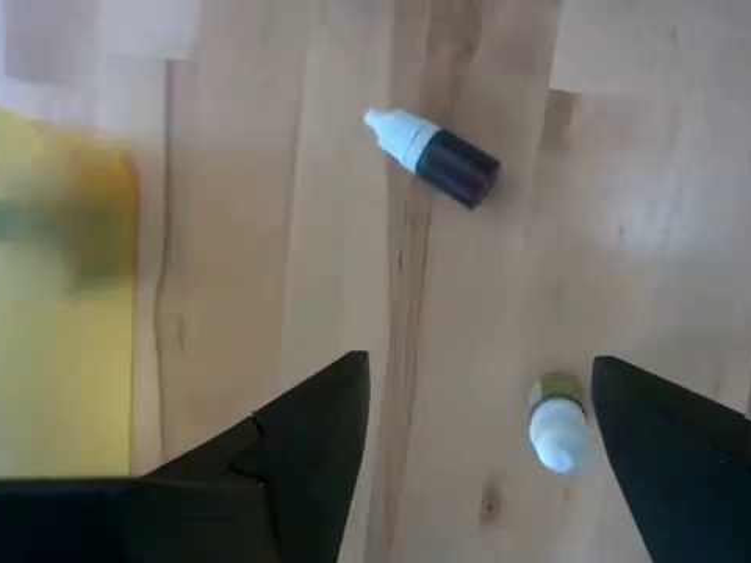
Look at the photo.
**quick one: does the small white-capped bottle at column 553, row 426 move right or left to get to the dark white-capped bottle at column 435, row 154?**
Left.

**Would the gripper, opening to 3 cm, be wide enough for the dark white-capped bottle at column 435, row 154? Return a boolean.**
True

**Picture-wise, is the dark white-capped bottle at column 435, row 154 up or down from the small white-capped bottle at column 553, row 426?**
Up.

